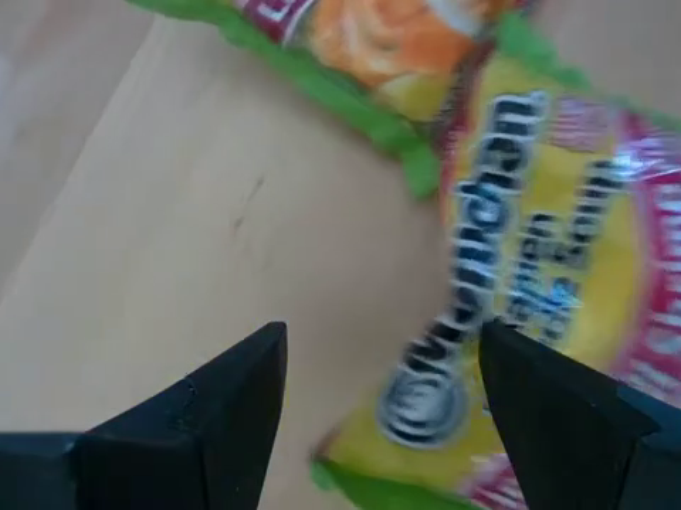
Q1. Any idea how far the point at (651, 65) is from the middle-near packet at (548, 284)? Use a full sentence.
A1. The middle-near packet at (548, 284) lies at a distance from the point at (651, 65) of about 4.0 inches.

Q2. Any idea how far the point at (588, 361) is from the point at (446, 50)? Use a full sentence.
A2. The point at (446, 50) lies at a distance from the point at (588, 361) of about 3.8 inches.

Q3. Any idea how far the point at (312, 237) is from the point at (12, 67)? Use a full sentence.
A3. The point at (12, 67) lies at a distance from the point at (312, 237) of about 6.1 inches.

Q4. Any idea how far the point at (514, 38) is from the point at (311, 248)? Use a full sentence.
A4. The point at (311, 248) lies at a distance from the point at (514, 38) of about 3.8 inches.

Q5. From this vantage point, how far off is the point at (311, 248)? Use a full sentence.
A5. The estimated depth of the point at (311, 248) from the camera is 6.9 inches.

